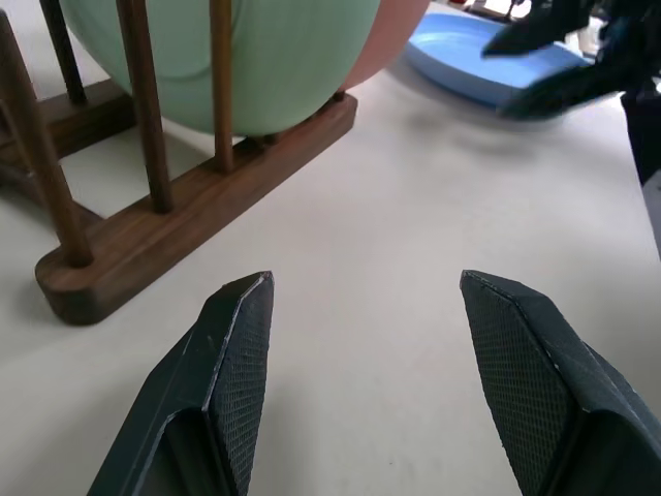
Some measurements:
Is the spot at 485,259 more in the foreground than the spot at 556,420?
no
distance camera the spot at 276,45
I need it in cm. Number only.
15.0
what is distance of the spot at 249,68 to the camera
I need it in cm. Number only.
15.8
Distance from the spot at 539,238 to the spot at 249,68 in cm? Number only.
18.1
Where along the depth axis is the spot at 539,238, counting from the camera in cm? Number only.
23.3
